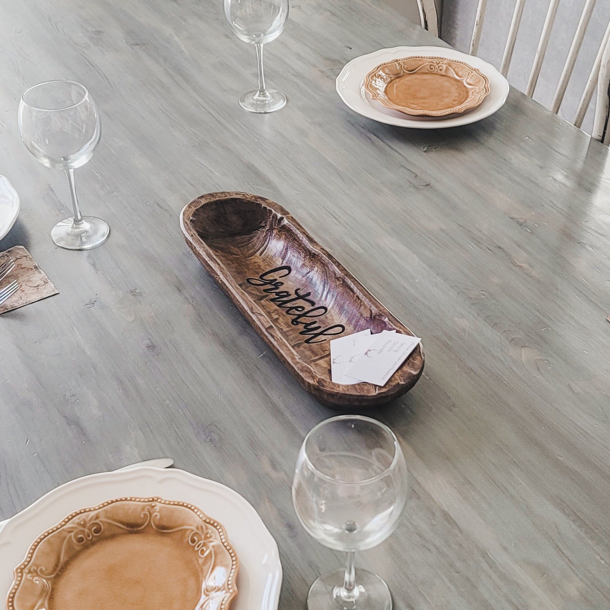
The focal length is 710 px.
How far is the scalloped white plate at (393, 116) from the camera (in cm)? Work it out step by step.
Endpoints: (336, 86), (509, 86)
Actual size ≈ 33.2 cm
Size in pixels = 509 - 336 = 173 px
Depth = focal length · actual size / size in pixels = 710 · 33.2 / 173 = 136.3 cm
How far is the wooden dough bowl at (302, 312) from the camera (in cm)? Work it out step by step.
Endpoints: (194, 199), (399, 396)
Actual size ≈ 37.7 cm
Size in pixels = √((399 - 194)² + (396 - 199)²) = 284 px
Depth = focal length · actual size / size in pixels = 710 · 37.7 / 284 = 94.3 cm
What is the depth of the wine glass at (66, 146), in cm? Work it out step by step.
Endpoints: (49, 81), (90, 248)
Actual size ≈ 24.5 cm
Size in pixels = √((90 - 49)² + (248 - 81)²) = 172 px
Depth = focal length · actual size / size in pixels = 710 · 24.5 / 172 = 101.1 cm
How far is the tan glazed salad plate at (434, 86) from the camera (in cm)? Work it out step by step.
Endpoints: (364, 81), (489, 91)
Actual size ≈ 24.4 cm
Size in pixels = √((489 - 364)² + (91 - 81)²) = 125 px
Depth = focal length · actual size / size in pixels = 710 · 24.4 / 125 = 138.6 cm
